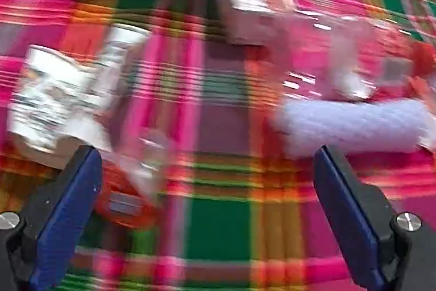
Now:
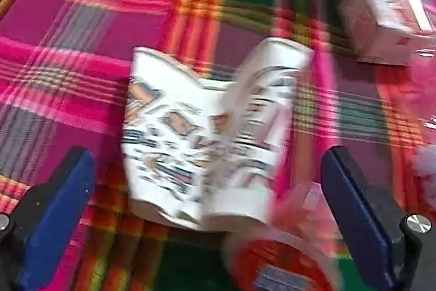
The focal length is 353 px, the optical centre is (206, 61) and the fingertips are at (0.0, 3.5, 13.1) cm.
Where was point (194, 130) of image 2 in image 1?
[68, 98]
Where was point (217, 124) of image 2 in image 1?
[86, 94]
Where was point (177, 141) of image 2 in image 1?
[52, 104]
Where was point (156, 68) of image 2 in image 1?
[47, 59]
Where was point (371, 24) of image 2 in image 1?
[232, 10]
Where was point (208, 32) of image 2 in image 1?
[97, 34]
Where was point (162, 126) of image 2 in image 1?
[43, 95]
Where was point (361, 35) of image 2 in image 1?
[229, 21]
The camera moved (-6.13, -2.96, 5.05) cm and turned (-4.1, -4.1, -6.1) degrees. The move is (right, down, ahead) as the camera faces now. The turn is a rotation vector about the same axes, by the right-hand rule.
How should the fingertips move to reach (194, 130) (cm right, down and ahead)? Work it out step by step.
In image 1: (68, 98)
Lens distortion: too large to triangulate
Depth ≈ 14.5 cm
Right of the camera = (x - centre x) * depth / focal length = (194 - 206) * 14.5 / 353 = -0.5 cm
Down from the camera = (y - centre y) * depth / focal length = (130 - 61) * 14.5 / 353 = 2.8 cm
From the fingertips = (right, down, depth) - fingertips = (-0.5, 2.8, 14.5) - (0.0, 3.5, 13.1) = (-0.5, -0.7, 1.4) cm
If I closed now, would that point be between the fingertips? no
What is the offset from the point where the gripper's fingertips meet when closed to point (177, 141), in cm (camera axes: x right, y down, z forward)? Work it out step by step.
In image 1: (52, 104)
Lens distortion: too large to triangulate
Depth ≈ 13.7 cm
Right of the camera = (x - centre x) * depth / focal length = (177 - 206) * 13.7 / 353 = -1.1 cm
Down from the camera = (y - centre y) * depth / focal length = (141 - 61) * 13.7 / 353 = 3.1 cm
From the fingertips = (right, down, depth) - fingertips = (-1.1, 3.1, 13.7) - (0.0, 3.5, 13.1) = (-1.1, -0.4, 0.6) cm
If I closed now, would that point be between the fingertips? maybe
